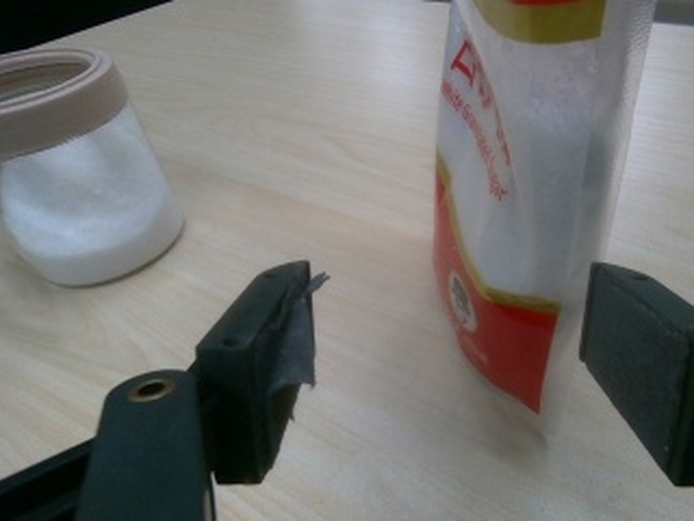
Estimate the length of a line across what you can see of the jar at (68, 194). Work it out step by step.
True span ≈ 11.9 cm
Edges: (5, 55), (108, 281)
Apparent span = √((108 − 5)² + (281 − 55)²) = 248 px
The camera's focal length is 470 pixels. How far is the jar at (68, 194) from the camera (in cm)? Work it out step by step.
Depth = focal length × true span / apparent span = 470 × 11.9 / 248 = 22.6 cm
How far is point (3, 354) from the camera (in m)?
0.210
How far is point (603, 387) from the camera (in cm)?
9.4
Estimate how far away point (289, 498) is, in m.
0.157
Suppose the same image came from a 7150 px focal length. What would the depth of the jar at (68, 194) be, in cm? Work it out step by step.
Depth = focal length × true span / apparent span = 7150 × 11.9 / 248 = 343.1 cm
